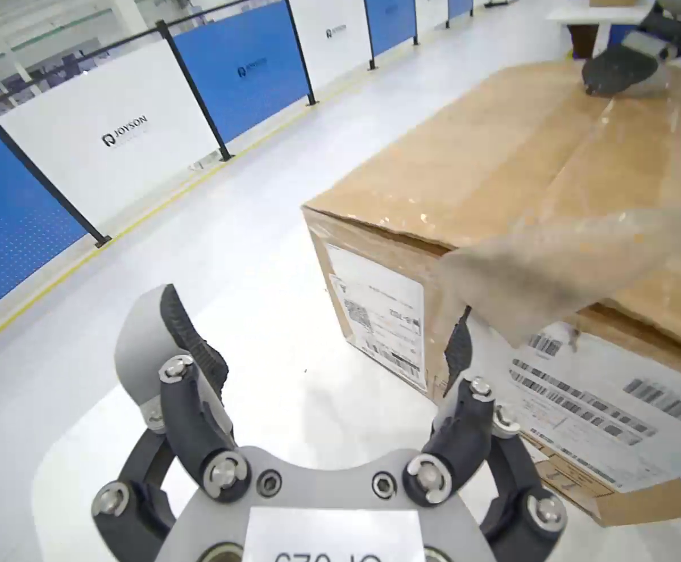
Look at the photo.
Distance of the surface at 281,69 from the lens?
2.92 m
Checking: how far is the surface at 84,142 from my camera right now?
1.87 m
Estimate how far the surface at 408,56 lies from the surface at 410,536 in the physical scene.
5.41 m
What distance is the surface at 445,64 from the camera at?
3.40 m
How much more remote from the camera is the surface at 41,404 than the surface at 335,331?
0.77 m
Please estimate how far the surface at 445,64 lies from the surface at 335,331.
4.32 m
